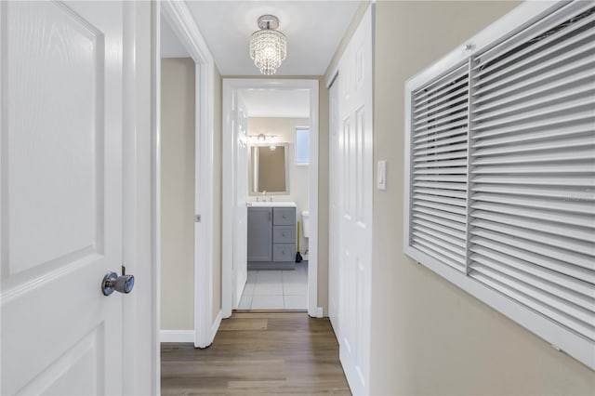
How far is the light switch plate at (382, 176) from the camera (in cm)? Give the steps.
Edge pixels: (381, 160), (381, 190)
Actual size ≈ 12.4 cm
Apparent size = 190 - 160 = 30 px
Focal length ≈ 320 px
Depth = focal length · actual size / apparent size = 320 · 12.4 / 30 = 132.3 cm
